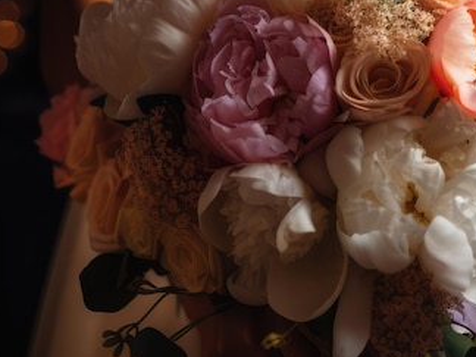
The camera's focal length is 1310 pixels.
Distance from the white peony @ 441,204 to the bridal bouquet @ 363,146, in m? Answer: 0.056m
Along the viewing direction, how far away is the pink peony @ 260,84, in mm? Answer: 736mm
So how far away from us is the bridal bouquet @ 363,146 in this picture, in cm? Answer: 73.6cm
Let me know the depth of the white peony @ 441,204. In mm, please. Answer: 719mm
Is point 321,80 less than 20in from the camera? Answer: nope
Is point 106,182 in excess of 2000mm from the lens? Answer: nope
